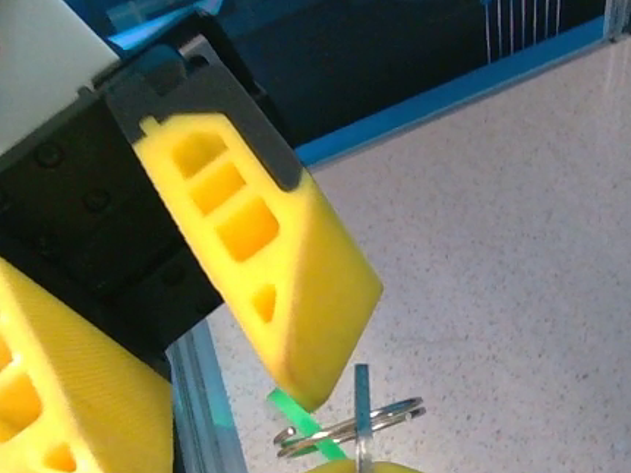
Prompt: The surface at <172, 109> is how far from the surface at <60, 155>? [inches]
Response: 1.2 in.

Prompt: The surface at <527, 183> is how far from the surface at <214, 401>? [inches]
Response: 16.0 in.

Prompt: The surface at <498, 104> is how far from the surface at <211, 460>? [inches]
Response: 21.4 in.

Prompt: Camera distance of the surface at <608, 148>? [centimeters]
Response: 63.2 cm.

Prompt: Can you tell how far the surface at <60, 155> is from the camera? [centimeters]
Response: 13.5 cm.

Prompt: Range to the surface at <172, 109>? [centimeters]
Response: 12.3 cm.

